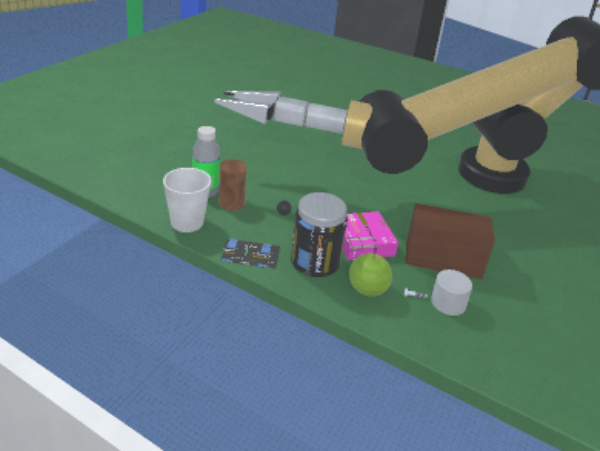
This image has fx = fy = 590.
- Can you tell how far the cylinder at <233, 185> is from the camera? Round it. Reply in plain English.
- Roughly 99 cm from the viewpoint.
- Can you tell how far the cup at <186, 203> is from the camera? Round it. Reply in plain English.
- Roughly 91 cm from the viewpoint.
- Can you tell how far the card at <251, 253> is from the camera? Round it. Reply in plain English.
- Roughly 93 cm from the viewpoint.
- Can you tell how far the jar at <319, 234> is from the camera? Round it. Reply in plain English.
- Roughly 85 cm from the viewpoint.
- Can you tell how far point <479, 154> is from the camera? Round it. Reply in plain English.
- Roughly 116 cm from the viewpoint.
